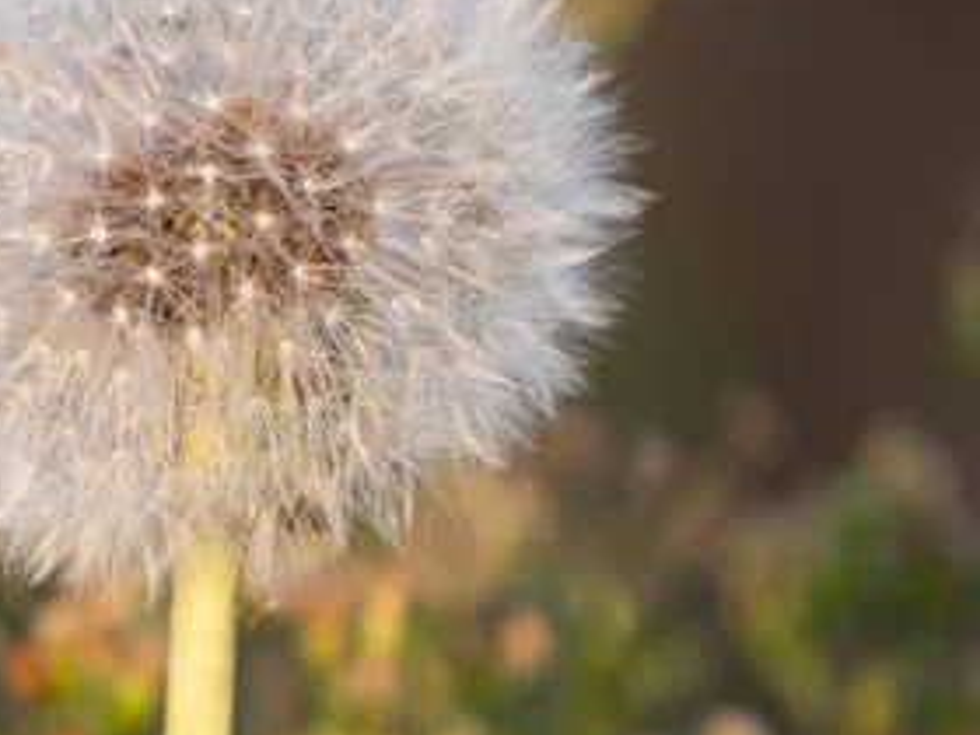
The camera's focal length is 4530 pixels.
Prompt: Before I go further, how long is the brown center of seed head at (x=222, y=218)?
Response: Looks like 0.016 m.

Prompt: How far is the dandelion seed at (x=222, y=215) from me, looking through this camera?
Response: Close to 0.248 m.

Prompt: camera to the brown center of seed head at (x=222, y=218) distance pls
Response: Looks like 0.248 m.

